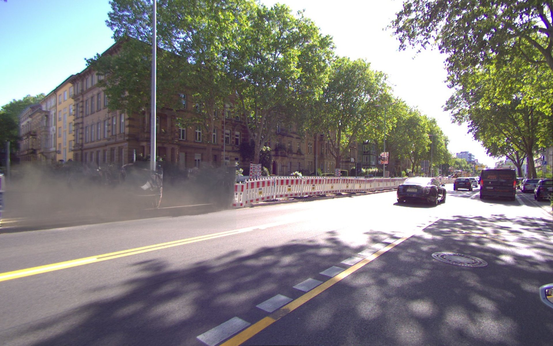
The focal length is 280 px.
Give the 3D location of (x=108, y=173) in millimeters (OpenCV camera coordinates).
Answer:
(-17211, -143, 28746)

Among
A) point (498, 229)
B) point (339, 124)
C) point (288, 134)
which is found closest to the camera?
point (498, 229)

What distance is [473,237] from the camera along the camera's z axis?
678 cm

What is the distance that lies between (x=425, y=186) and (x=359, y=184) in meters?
6.76

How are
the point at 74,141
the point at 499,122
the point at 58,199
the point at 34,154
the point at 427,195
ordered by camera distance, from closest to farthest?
1. the point at 427,195
2. the point at 58,199
3. the point at 499,122
4. the point at 74,141
5. the point at 34,154

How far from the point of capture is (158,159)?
29.1 meters

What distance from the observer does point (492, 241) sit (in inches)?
251

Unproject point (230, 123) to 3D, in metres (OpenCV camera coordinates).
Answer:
(-7.21, -7.39, 42.50)

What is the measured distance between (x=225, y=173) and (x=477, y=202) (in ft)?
106

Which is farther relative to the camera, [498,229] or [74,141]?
[74,141]

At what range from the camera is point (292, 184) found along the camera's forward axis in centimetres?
1431

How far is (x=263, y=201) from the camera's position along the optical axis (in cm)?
1215

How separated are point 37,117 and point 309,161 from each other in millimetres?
59941

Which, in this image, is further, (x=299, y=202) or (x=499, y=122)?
(x=499, y=122)

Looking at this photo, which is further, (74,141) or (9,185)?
(74,141)

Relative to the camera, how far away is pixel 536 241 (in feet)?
21.2

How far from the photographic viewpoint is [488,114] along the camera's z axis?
41.9 m

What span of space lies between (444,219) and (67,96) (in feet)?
180

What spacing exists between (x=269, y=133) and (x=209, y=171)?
1567 centimetres

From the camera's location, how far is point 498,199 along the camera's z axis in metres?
18.8

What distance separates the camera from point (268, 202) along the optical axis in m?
12.4

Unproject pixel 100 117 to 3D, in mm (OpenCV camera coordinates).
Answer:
(-22264, -6967, 35494)

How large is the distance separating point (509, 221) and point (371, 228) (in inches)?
217
